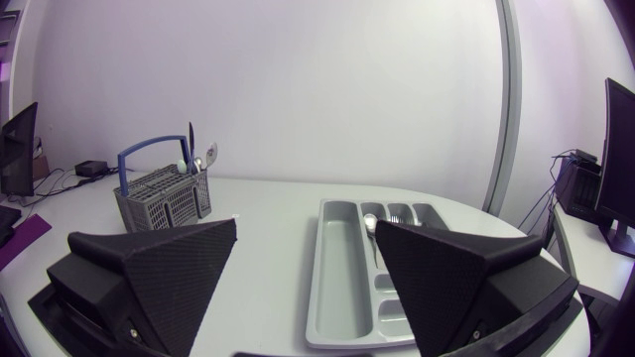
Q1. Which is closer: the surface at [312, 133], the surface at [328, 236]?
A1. surface at [328, 236]

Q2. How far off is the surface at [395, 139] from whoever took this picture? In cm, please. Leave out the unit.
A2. 74.5

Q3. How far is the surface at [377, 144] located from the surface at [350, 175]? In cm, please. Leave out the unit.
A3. 14.5

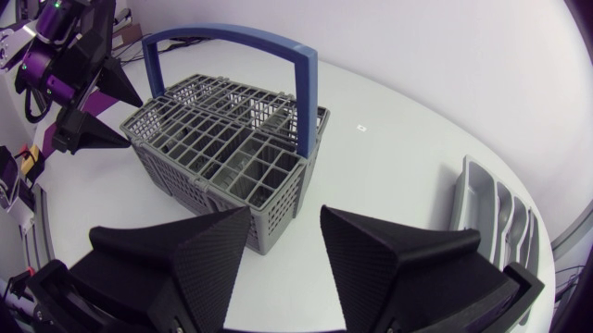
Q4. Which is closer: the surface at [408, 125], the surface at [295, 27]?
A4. surface at [408, 125]

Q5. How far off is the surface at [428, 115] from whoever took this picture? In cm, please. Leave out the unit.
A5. 48.0

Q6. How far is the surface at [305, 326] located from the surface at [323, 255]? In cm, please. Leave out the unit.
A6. 9.2

